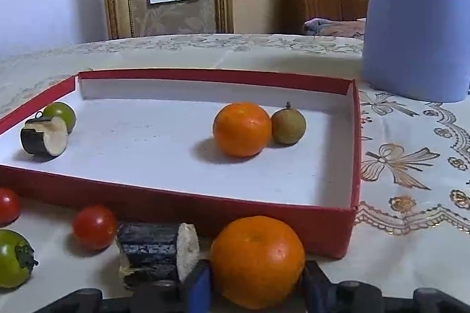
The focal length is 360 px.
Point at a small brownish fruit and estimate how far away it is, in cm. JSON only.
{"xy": [289, 124], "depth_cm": 27.0}
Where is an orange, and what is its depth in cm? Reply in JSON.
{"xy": [257, 254], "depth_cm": 12.9}
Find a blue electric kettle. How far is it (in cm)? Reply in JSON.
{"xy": [424, 46], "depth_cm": 35.3}
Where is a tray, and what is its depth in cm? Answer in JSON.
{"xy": [141, 154], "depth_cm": 27.7}
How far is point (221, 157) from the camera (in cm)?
26.8
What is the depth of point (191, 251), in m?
0.169
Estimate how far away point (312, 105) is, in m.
0.331
